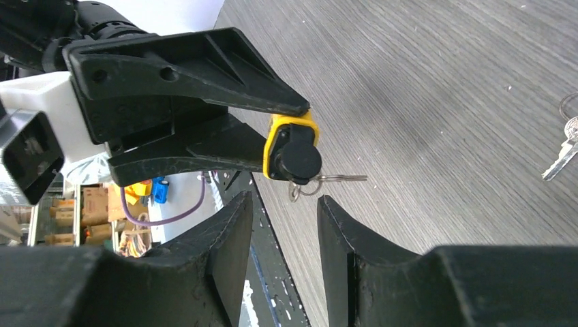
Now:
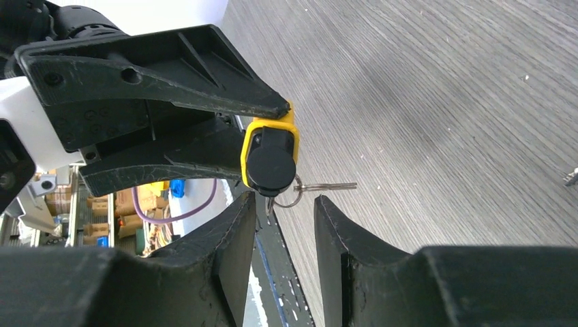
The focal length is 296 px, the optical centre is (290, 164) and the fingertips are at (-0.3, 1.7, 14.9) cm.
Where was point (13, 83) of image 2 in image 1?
[54, 77]
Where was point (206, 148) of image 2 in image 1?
[224, 142]
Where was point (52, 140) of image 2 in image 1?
[81, 132]
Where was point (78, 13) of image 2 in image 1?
[98, 9]
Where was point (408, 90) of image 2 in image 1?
[403, 97]
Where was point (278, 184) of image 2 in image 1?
[308, 173]
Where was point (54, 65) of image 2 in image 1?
[102, 62]
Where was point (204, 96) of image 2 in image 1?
[234, 94]
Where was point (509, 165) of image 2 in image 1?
[496, 164]
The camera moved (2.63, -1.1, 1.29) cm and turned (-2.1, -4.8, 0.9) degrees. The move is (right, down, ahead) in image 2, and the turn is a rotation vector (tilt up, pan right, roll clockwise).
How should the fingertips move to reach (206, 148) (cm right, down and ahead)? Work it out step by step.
Same point in image 1: (224, 142)
Lens distortion: small
Corrected for the turn = (224, 142) rotated by (2.1, 4.8, -0.9) degrees = (249, 132)
Shift in x = 249 − 206 = 43 px
Pixels from centre = 249 − 290 = -41 px
Depth = (focal length × move right − pixels from centre × move ahead) ÷ shift = (296 × 2.63 − (-41) × 1.29) ÷ 43 = (778.48 − (-52.89)) ÷ 43 = 831.37 ÷ 43 = 19.3 cm
Right of the camera = (x − centre x) × depth ÷ focal length = (206 − 290) × 19.3 ÷ 296 = -5.5 cm
Down from the camera = (y − centre y) × depth ÷ focal length = (148 − 164) × 19.3 ÷ 296 = -1.0 cm
Offset = (right, down, depth) − fingertips = (-5.5, -1.0, 19.3) − (-0.3, 1.7, 14.9) = (-5.2, -2.7, 4.4) cm
Would the fingertips close on that exact spot? no
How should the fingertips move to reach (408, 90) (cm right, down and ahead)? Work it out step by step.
Same point in image 1: (403, 97)
Lens distortion: small
Corrected for the turn = (403, 97) rotated by (2.1, 4.8, -0.9) degrees = (432, 81)
Shift in x = 432 − 408 = 24 px
Pixels from centre = 432 − 290 = 142 px
Depth = (focal length × move right − pixels from centre × move ahead) ÷ shift = (296 × 2.63 − 142 × 1.29) ÷ 24 = (778.48 − 183.18) ÷ 24 = 595.3 ÷ 24 = 24.8 cm
Right of the camera = (x − centre x) × depth ÷ focal length = (408 − 290) × 24.8 ÷ 296 = 9.9 cm
Down from the camera = (y − centre y) × depth ÷ focal length = (90 − 164) × 24.8 ÷ 296 = -6.2 cm
Offset = (right, down, depth) − fingertips = (9.9, -6.2, 24.8) − (-0.3, 1.7, 14.9) = (10.2, -7.9, 9.9) cm
Would the fingertips close on that exact spot? no
